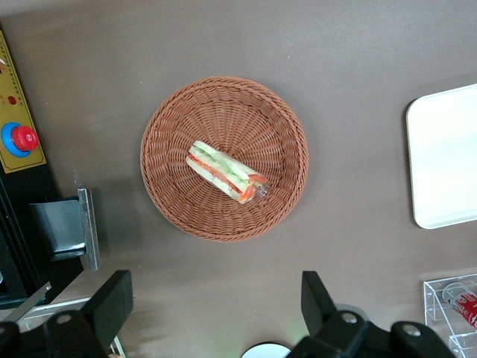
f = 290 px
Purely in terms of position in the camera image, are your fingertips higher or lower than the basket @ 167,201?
In the camera image, the fingertips appear lower than the basket @ 167,201.
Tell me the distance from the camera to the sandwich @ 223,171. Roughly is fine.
Close to 46cm.
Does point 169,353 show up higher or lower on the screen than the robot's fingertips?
Point 169,353 is lower in the frame.
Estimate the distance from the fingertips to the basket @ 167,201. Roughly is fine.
I'd put it at 39cm.
